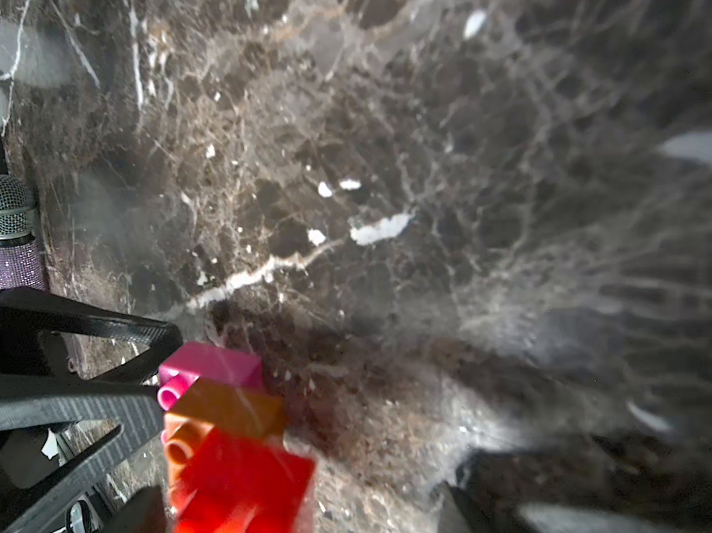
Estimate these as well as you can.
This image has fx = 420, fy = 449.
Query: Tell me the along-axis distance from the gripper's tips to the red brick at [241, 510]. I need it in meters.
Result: The red brick at [241, 510]: 0.011m.
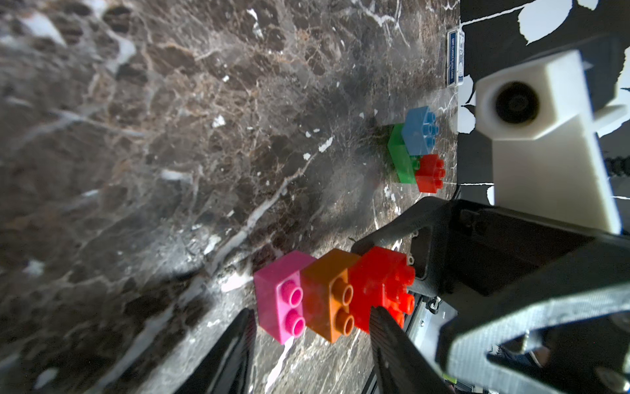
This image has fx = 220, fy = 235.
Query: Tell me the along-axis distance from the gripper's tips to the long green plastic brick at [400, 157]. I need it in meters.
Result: The long green plastic brick at [400, 157]: 0.173m.
